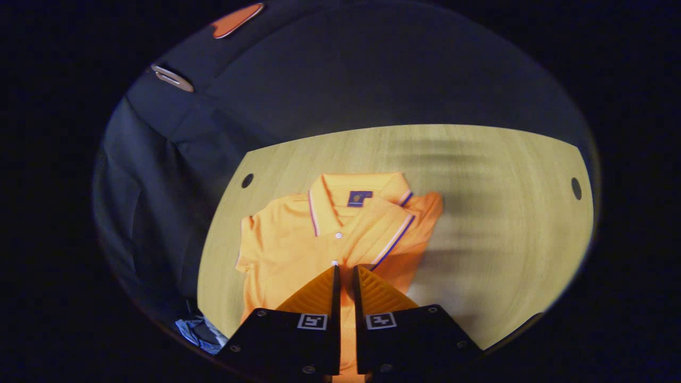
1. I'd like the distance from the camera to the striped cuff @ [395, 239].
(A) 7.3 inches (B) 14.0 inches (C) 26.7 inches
A
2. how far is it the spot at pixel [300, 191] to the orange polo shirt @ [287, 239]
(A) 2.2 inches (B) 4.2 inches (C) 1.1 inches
B
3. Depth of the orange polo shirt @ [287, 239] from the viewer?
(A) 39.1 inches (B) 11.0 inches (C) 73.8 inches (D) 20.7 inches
B
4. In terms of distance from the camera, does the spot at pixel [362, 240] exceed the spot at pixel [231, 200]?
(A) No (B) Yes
A
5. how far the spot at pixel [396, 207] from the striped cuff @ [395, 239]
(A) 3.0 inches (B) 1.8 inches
B
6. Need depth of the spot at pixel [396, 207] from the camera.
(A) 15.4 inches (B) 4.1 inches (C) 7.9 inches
C
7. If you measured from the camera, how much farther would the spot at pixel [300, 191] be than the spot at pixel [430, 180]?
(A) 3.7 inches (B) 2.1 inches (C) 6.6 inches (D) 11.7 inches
A
